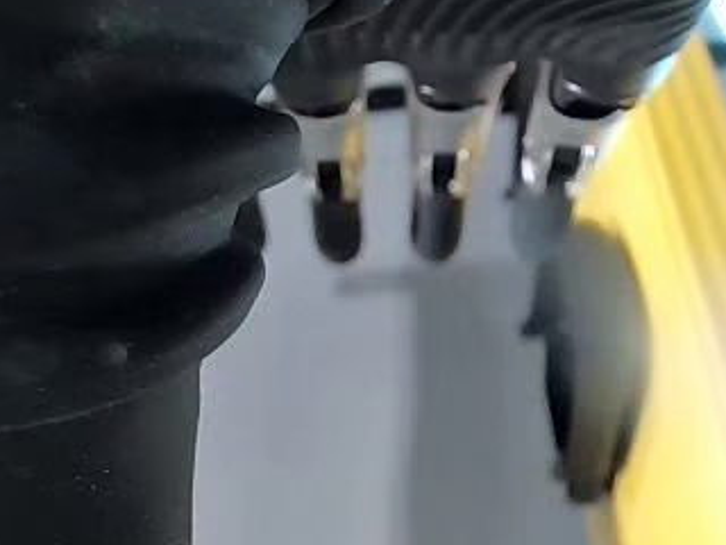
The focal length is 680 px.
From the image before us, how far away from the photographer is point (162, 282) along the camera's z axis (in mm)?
66

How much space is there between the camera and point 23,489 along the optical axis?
2.70 inches

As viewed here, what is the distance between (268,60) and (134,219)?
0.068 ft

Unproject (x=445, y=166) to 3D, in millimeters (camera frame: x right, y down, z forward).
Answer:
(20, -25, 168)

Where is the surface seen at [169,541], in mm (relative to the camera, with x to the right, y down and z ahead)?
(-24, 33, 82)

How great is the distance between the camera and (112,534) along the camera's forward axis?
0.074 m

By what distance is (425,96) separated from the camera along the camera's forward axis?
0.134 m

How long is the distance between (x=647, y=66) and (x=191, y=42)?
0.085 meters

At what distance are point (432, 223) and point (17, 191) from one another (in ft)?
0.468

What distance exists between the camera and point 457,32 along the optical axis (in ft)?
0.315

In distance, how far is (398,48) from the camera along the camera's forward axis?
0.332 ft

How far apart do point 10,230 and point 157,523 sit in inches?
1.63

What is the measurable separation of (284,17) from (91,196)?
0.079ft

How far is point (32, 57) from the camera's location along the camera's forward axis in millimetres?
51

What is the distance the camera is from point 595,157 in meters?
0.160

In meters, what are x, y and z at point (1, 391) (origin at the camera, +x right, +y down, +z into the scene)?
(-0.032, 0.010, 0.059)

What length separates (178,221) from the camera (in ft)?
0.206
